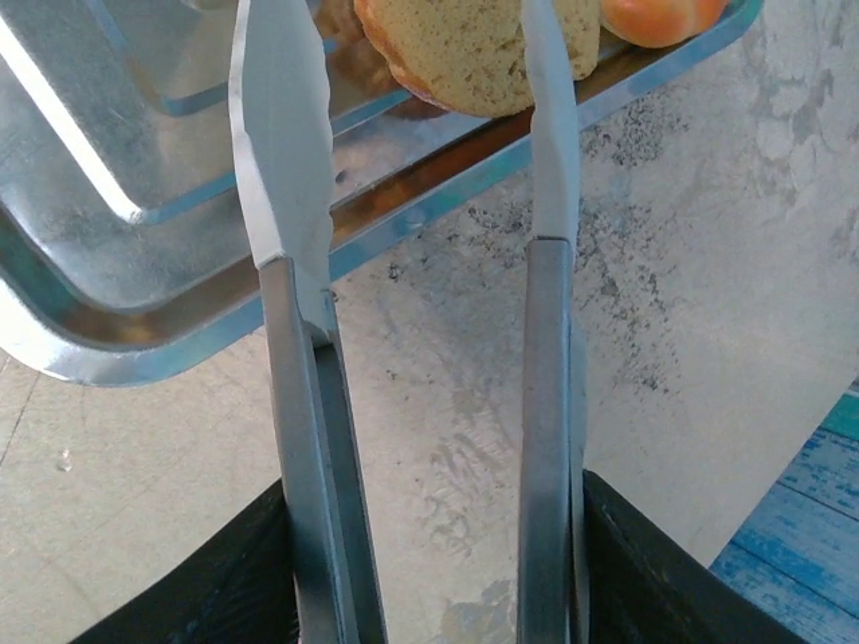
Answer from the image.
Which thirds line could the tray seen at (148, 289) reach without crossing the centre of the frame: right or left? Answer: left
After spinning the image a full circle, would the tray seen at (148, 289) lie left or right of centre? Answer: left
